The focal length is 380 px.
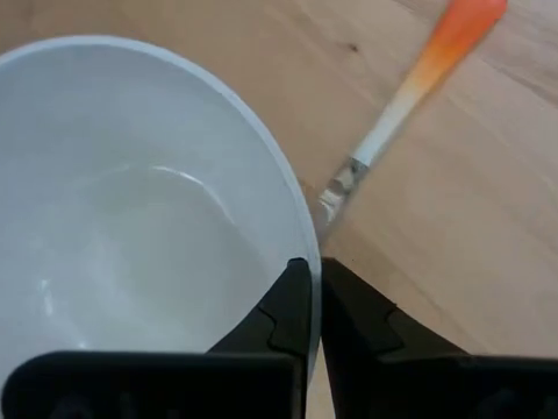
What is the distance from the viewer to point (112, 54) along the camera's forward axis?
0.390 ft

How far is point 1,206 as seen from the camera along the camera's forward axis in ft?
0.46

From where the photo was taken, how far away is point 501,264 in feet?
0.50

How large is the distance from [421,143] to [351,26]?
0.231 ft

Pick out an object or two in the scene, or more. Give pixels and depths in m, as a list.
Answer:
- orange-handled knife (399, 106): 0.174 m

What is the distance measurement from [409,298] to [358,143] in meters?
0.07

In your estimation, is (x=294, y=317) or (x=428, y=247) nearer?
(x=294, y=317)

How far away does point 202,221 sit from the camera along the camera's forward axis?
15.0cm

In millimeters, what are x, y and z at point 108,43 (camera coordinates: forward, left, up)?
(116, 54, 52)

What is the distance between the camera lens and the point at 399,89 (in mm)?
176

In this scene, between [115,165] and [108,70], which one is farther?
[115,165]

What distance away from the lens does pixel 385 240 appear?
16.4cm

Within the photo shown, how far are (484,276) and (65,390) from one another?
0.16m

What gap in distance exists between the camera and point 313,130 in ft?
0.60

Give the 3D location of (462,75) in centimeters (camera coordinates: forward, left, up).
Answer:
(17.2, -8.2, 6.0)

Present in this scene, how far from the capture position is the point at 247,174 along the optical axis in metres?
0.13

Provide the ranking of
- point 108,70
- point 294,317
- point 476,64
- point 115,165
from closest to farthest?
point 294,317, point 108,70, point 115,165, point 476,64

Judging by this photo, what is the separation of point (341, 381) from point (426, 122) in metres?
0.13
